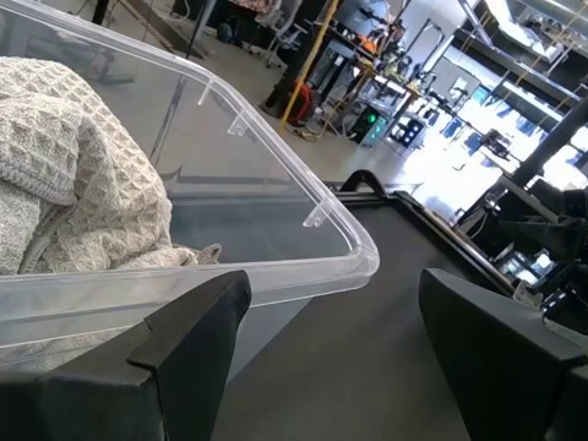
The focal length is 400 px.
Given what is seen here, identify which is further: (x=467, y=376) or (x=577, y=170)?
(x=577, y=170)

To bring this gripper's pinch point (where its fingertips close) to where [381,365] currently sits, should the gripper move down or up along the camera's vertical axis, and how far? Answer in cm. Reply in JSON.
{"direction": "down", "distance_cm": 12.0}

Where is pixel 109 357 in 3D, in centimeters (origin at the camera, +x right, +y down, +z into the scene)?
(-2.8, 2.1, 6.1)

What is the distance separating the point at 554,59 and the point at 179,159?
19.204 ft

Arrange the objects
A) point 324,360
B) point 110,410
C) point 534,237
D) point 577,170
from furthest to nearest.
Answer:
point 577,170 → point 534,237 → point 324,360 → point 110,410

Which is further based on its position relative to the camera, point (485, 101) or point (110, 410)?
point (485, 101)

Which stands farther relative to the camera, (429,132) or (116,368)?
(429,132)

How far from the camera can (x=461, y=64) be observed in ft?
16.674

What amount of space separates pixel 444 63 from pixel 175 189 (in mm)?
5599

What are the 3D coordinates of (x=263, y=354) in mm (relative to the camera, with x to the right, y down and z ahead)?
(-23, 105, 309)

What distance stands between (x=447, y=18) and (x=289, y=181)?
18.754 ft

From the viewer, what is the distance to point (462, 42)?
508.0cm

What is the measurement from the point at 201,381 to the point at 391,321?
1.345ft

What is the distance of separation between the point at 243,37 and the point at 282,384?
558.7cm

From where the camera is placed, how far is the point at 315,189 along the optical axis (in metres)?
0.215

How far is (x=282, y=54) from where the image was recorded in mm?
5426

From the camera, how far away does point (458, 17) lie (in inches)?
195.60

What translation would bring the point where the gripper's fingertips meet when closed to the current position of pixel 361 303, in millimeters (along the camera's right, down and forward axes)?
(68, 74, 345)

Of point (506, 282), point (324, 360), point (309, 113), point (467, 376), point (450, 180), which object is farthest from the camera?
point (450, 180)

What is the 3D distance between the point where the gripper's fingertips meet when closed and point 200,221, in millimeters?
167

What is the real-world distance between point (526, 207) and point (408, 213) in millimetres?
467

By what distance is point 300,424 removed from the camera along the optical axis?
0.911 feet

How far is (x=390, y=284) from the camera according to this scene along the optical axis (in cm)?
53.2

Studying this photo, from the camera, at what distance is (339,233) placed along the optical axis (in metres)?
0.204

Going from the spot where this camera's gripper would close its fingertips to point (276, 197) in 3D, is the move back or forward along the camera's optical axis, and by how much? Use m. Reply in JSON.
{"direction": "forward", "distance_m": 0.119}

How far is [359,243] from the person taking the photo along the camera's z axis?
200 millimetres

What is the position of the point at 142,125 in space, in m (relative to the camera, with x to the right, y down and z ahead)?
(-0.087, -0.054, 0.227)
